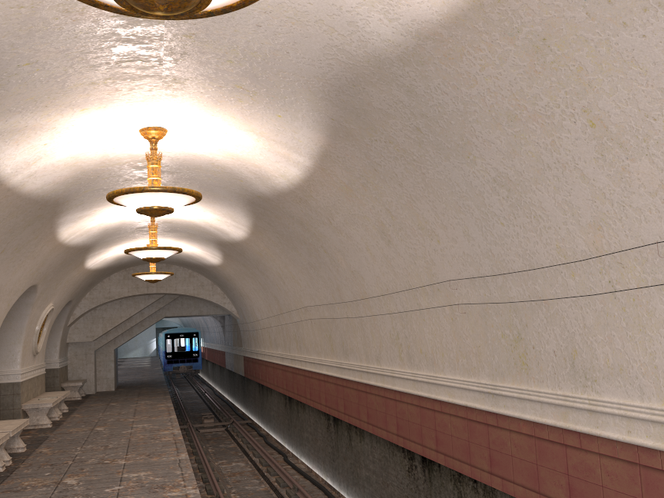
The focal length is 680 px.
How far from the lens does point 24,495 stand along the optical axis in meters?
7.90

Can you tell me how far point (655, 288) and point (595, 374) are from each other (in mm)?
922

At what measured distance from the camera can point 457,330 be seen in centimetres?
663

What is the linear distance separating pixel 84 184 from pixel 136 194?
2.54m

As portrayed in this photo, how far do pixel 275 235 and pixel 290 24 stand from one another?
6.49 metres

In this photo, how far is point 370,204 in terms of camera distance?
7.14m

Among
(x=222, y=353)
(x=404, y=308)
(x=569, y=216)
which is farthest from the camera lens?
(x=222, y=353)

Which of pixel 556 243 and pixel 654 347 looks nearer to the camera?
pixel 654 347

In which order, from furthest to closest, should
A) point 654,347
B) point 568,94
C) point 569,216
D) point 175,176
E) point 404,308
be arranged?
point 175,176, point 404,308, point 569,216, point 654,347, point 568,94

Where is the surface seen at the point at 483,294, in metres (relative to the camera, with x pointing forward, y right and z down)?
(5.97, 1.31, 0.40)

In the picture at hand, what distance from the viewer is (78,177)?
855 centimetres

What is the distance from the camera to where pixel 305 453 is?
554 inches

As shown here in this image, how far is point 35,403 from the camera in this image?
45.6 ft

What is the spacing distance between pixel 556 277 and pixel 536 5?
207cm

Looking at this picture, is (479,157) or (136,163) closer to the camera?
(479,157)

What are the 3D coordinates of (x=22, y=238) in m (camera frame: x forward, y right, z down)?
(9.60, -4.42, -0.15)

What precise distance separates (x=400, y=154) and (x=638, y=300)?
236cm

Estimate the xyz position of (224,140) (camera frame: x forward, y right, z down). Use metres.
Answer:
(7.59, -1.21, -1.22)

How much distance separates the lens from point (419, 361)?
7694 mm

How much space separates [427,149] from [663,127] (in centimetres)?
217

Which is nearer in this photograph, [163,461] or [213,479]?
[163,461]

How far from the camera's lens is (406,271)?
7362 mm

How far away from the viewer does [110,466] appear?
9459 mm
